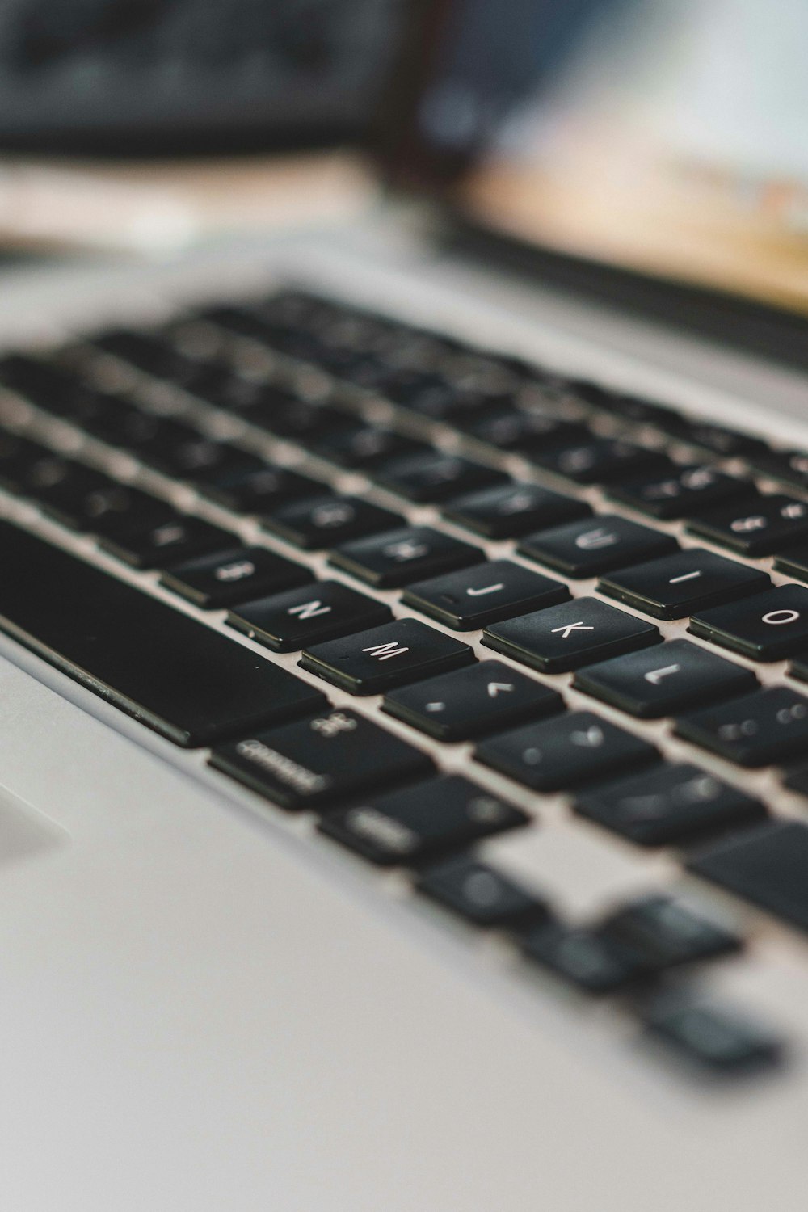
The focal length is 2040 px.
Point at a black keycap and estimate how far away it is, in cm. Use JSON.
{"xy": [322, 761], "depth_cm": 23.3}
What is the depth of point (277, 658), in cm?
26.1
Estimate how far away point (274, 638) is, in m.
0.26
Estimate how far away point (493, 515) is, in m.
0.29
